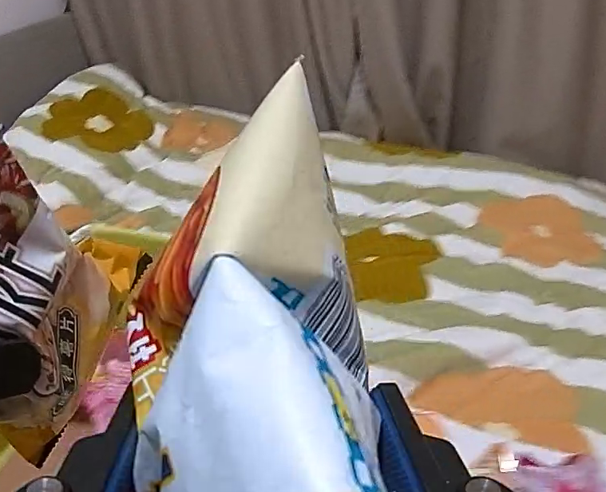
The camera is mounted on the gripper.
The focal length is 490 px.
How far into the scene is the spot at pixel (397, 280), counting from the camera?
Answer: 835 mm.
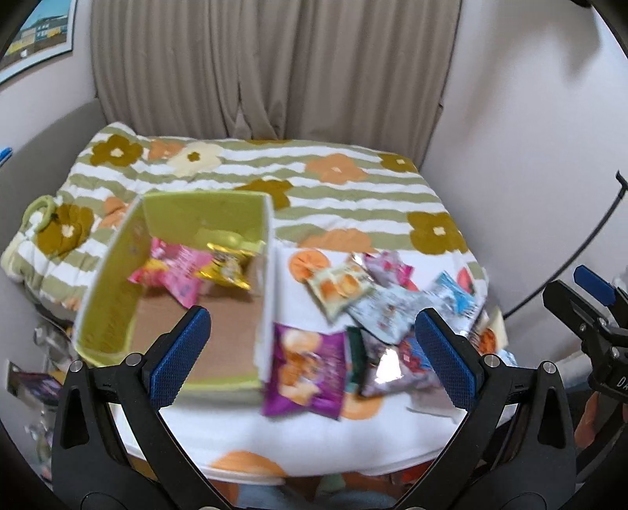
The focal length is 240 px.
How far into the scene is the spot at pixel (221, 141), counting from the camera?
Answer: 1220 mm.
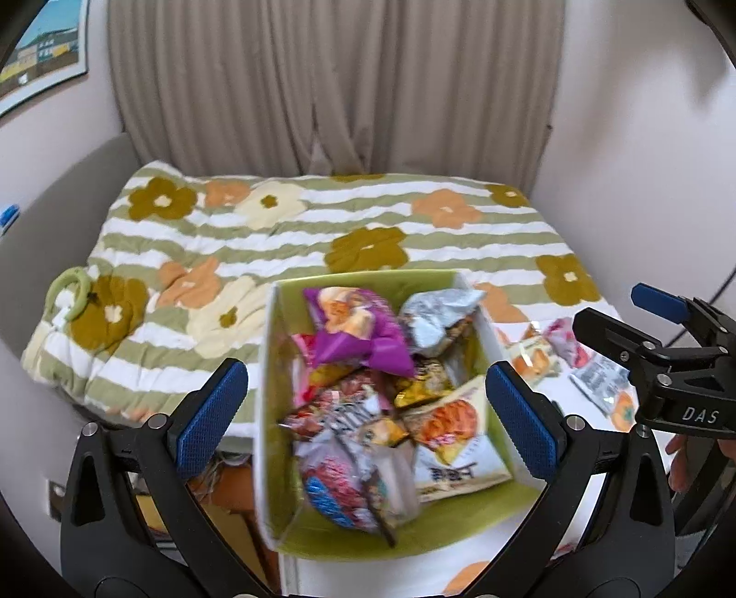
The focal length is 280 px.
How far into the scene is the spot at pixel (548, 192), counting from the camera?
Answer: 1240 mm.
